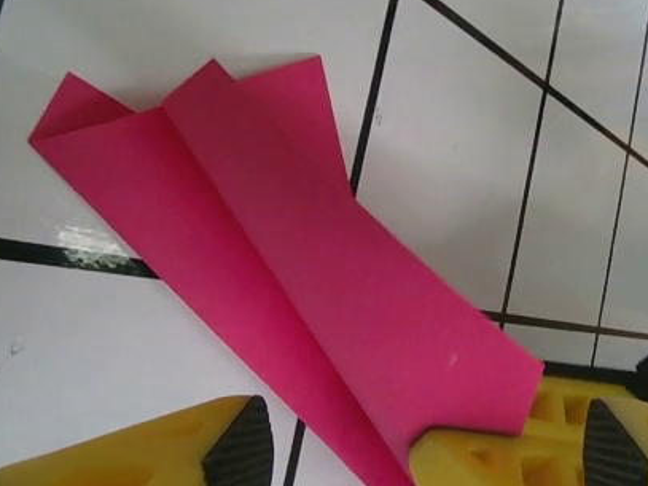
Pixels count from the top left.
Operator: Do you know how far the fingertips are from the pink sheet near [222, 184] in inches?
Robot: Approximately 2.9 in
